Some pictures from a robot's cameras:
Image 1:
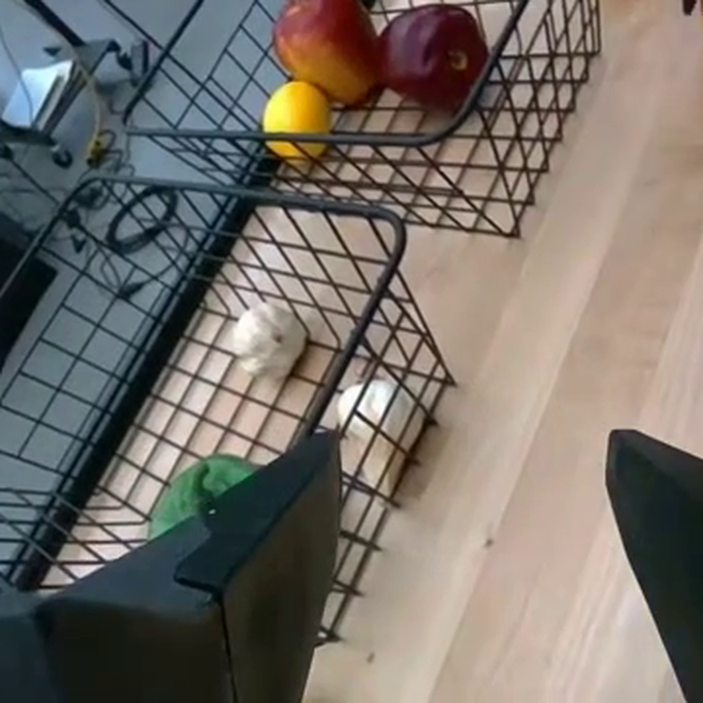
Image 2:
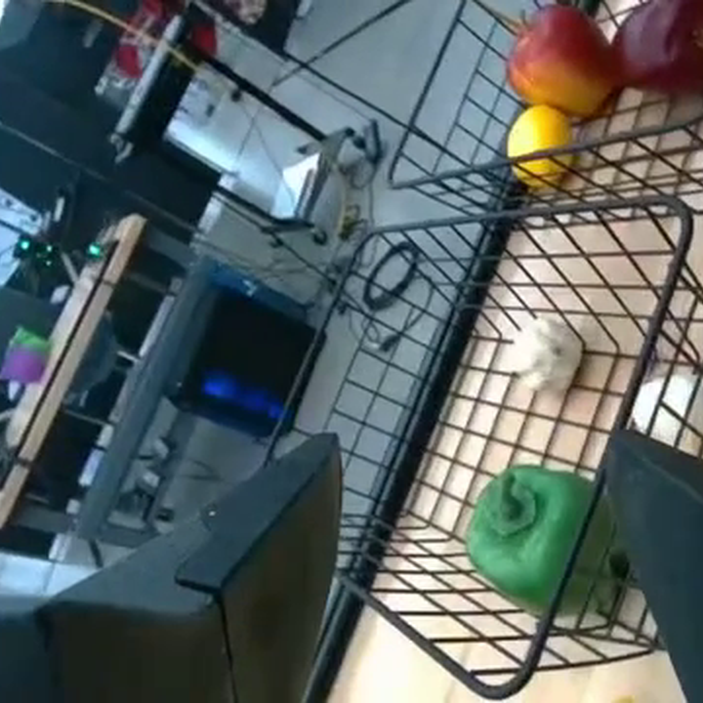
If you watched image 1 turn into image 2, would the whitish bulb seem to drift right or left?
Right.
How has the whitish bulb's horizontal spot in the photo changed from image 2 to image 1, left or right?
Left.
